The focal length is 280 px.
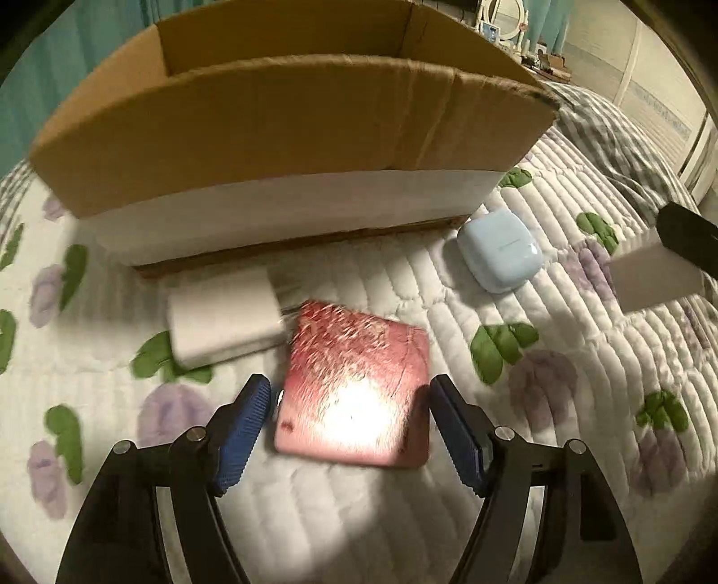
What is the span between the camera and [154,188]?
2.83 inches

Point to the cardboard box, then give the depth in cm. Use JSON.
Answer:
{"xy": [287, 134], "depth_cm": 7.0}

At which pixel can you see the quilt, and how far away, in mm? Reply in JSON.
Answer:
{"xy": [560, 404], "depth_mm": 108}

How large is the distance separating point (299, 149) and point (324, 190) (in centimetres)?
2.3

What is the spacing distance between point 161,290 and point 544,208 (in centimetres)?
25.4

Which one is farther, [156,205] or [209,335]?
[209,335]

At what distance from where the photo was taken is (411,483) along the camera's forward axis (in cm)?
10.1

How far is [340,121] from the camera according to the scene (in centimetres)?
7.0

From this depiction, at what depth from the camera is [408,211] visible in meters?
0.13

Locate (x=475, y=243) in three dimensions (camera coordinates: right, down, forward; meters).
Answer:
(0.071, -0.036, 0.141)

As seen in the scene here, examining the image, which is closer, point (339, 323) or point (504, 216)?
point (339, 323)

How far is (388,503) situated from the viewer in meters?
0.10

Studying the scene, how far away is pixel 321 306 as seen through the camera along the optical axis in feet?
0.40

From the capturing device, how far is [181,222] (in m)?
0.09

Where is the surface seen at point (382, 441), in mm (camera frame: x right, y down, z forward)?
(13, 53, 101)

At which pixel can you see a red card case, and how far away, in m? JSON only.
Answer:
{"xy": [354, 386], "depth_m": 0.108}

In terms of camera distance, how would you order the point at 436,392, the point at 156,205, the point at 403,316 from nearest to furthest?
the point at 156,205
the point at 436,392
the point at 403,316

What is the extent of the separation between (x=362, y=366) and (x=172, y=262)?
108 millimetres

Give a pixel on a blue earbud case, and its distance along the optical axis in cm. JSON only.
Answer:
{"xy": [498, 249], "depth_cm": 13.6}

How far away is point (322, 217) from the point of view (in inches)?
4.59

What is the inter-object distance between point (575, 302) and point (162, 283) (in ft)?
0.81
